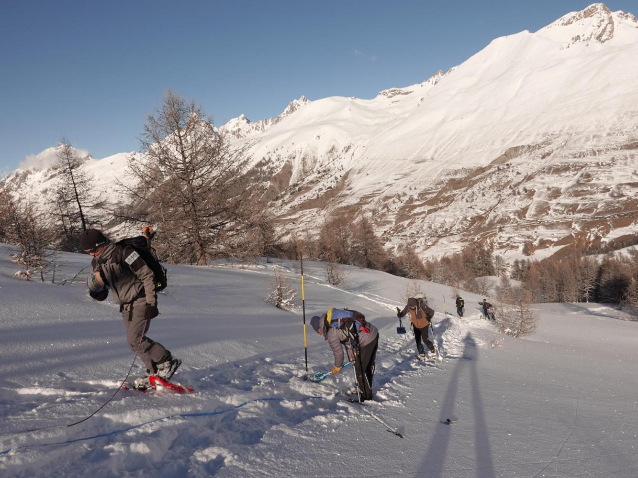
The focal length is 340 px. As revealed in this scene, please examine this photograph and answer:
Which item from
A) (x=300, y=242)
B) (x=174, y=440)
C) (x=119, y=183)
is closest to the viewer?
(x=174, y=440)

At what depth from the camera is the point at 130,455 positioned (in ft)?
10.3

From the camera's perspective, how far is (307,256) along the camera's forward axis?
46401mm

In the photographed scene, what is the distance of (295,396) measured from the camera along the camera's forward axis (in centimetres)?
514

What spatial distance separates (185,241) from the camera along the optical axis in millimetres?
18264

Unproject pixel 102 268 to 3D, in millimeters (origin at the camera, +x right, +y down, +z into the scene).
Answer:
(-2570, 357, 4109)

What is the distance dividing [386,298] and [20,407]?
22.4 meters

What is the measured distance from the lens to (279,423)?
4.14 metres

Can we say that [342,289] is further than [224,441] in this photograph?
Yes

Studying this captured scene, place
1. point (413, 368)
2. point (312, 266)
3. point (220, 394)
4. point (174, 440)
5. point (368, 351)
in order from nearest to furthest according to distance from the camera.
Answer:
point (174, 440) → point (220, 394) → point (368, 351) → point (413, 368) → point (312, 266)

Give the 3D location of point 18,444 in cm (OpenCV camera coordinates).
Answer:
(-260, 178, 301)

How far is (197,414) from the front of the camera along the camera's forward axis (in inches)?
157

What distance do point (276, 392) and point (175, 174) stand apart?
49.0 feet

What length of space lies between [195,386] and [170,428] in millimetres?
1228

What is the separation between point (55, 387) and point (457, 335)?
14402 mm

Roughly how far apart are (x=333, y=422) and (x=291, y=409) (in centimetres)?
66

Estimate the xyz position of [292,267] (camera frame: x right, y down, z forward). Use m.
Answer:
(-2.11, 2.30, 27.13)

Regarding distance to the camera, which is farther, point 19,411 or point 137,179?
point 137,179

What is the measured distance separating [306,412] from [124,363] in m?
2.86

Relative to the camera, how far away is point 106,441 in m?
3.28

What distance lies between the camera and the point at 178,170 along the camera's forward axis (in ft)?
57.0

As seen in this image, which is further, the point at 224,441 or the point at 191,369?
the point at 191,369

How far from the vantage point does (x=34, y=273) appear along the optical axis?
7941 millimetres
